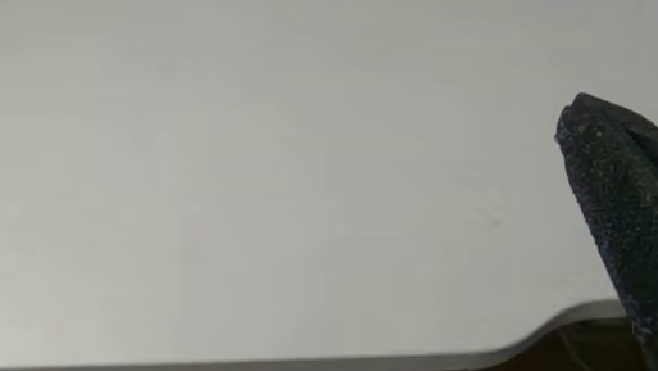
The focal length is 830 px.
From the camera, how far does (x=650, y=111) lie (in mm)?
517

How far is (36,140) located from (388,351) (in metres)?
0.237

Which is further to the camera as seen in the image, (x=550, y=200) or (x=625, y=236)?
(x=550, y=200)

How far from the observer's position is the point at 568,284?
0.438m

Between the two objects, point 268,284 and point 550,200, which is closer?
point 268,284

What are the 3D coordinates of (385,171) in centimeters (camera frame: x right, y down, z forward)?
(2.9, -0.8, 47.6)

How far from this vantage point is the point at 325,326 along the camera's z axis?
0.413m

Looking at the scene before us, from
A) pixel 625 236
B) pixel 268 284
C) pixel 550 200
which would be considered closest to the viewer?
pixel 625 236

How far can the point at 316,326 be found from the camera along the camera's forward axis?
1.353 feet

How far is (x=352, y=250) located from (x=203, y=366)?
0.099 metres

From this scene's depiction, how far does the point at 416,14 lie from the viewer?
55.9 cm

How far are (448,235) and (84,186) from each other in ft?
0.658

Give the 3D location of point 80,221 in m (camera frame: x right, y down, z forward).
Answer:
(-0.137, 0.020, 0.442)

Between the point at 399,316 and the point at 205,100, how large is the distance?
0.586 feet

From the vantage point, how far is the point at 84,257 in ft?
1.404

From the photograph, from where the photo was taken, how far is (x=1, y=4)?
1.798 feet

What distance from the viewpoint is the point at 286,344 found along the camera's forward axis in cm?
40.5

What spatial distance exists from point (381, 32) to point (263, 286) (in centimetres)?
20.5

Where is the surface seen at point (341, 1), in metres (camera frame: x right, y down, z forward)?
(0.007, -0.124, 0.564)

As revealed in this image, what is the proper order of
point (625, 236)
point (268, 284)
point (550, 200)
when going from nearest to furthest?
point (625, 236) < point (268, 284) < point (550, 200)

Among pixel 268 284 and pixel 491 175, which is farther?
pixel 491 175

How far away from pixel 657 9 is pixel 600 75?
0.075m

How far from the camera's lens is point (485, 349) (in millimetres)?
412
